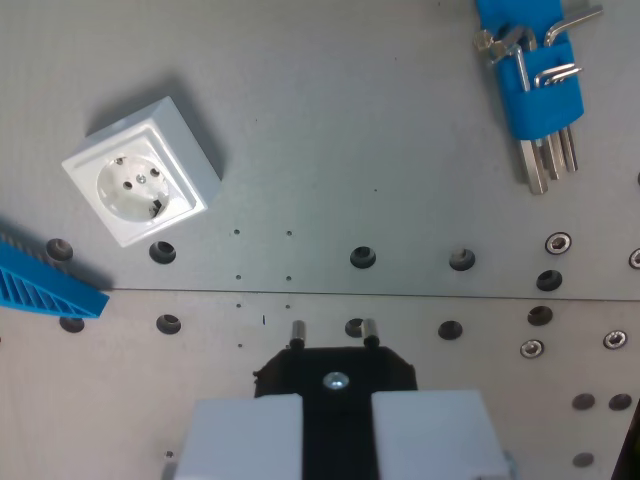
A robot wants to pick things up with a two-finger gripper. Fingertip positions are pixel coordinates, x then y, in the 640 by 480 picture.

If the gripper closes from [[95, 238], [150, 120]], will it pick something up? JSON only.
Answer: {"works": false, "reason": "finger_hits_object"}

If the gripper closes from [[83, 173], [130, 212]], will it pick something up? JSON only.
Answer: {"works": false, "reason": "too_narrow"}

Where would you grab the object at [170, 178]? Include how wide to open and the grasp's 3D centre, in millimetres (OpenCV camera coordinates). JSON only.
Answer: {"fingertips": [[134, 90], [202, 219]], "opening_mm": 87, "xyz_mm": [-91, -52, 371]}

